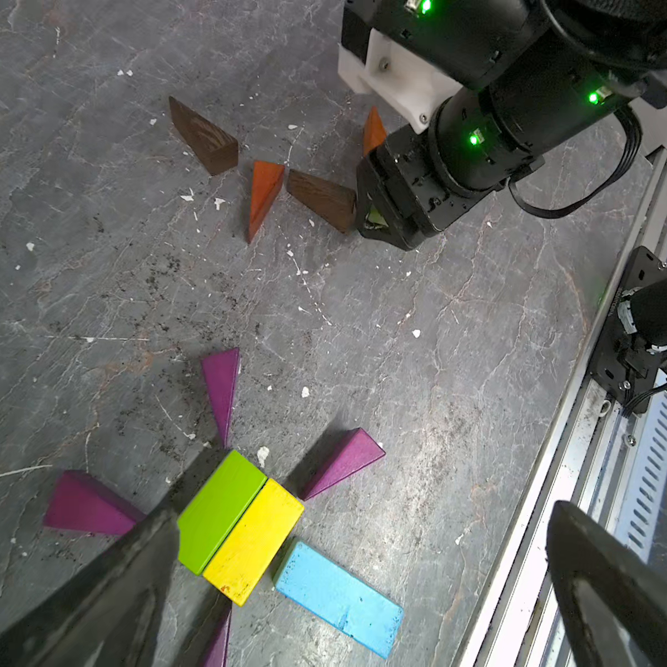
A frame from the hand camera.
The yellow block located at (236, 568) is roughly 2.9cm across.
Along its longest axis, the blue bar measures 8.7cm.
The segment joining the green brick located at (228, 492) and the blue bar located at (314, 582) has a length of 7.9cm.
